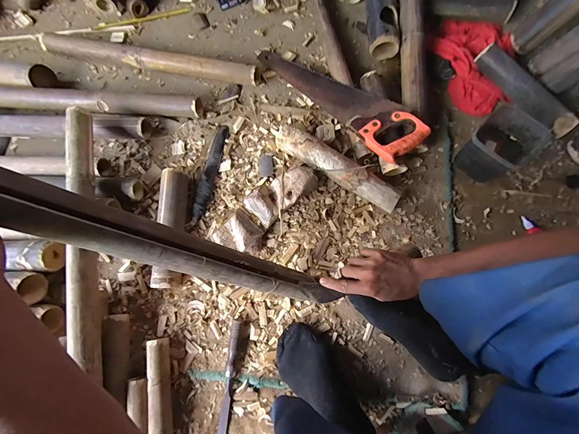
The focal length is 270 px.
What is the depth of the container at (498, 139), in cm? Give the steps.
Edge pixels: (471, 178), (533, 117)
True span ≈ 19.2 cm
Span in pixels = √((533 - 471)² + (178 - 117)²) = 87 px
Distance from the camera = focal length · true span / span in pixels = 270 · 19.2 / 87 = 59.6 cm
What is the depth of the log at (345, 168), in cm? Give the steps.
Edge pixels: (278, 132), (397, 203)
True span ≈ 32.5 cm
Span in pixels = √((397 - 278)² + (203 - 132)²) = 139 px
Distance from the camera = focal length · true span / span in pixels = 270 · 32.5 / 139 = 63.1 cm
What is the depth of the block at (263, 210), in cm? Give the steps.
Edge pixels: (302, 167), (231, 248)
True span ≈ 24.6 cm
Span in pixels = √((302 - 231)² + (248 - 167)²) = 108 px
Distance from the camera = focal length · true span / span in pixels = 270 · 24.6 / 108 = 61.5 cm
